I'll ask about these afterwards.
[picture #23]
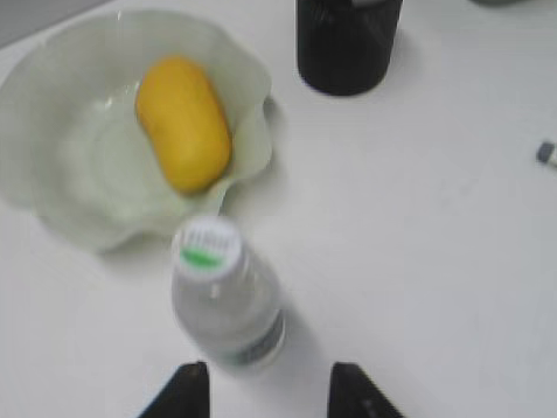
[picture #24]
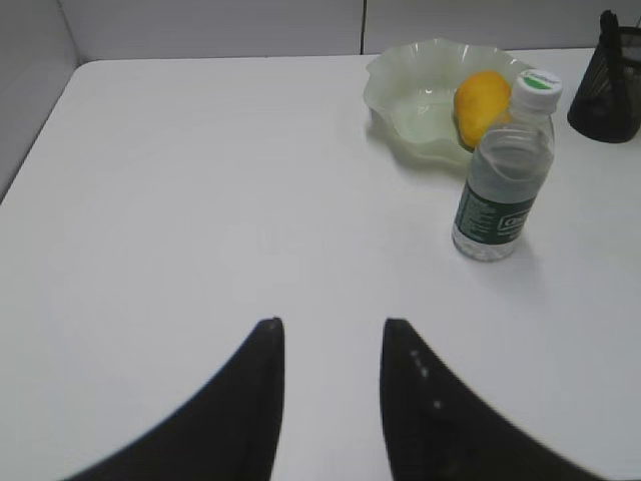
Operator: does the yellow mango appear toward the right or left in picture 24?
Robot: right
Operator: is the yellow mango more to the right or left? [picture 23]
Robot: left
